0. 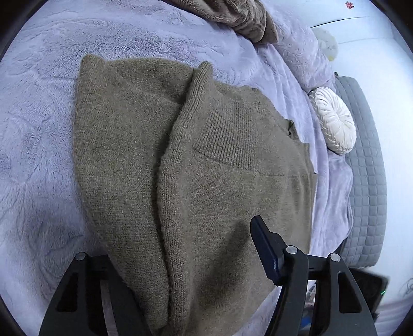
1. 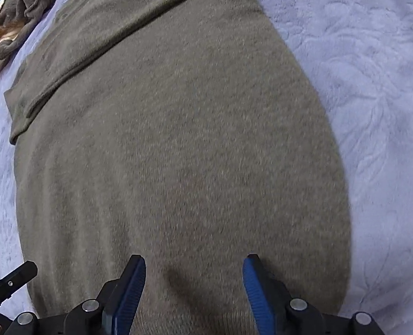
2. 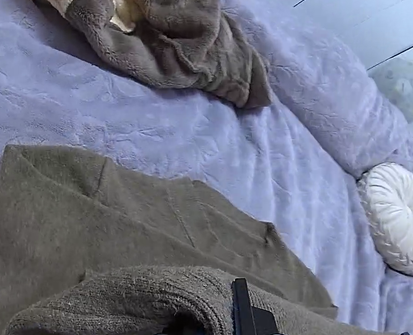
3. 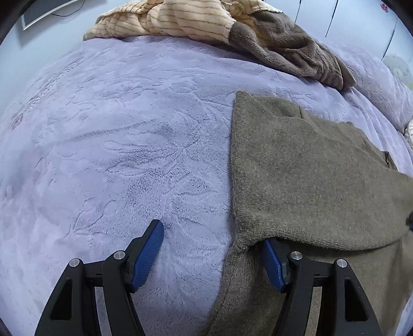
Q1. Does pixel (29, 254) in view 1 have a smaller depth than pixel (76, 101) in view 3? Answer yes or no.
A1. No

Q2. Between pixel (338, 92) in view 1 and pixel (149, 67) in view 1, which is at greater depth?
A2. Pixel (149, 67) in view 1

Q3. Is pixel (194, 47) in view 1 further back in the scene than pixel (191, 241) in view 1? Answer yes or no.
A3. Yes

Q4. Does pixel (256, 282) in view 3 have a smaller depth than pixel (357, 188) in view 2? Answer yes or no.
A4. Yes

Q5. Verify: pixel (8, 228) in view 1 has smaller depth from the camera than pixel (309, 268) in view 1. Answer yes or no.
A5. No

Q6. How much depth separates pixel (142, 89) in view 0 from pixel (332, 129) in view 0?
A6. About 0.459m

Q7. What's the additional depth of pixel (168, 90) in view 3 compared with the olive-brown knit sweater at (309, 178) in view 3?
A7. About 0.051m

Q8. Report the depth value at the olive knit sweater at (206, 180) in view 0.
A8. About 0.117m

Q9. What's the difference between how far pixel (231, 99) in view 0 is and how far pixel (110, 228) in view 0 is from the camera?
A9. About 0.084m

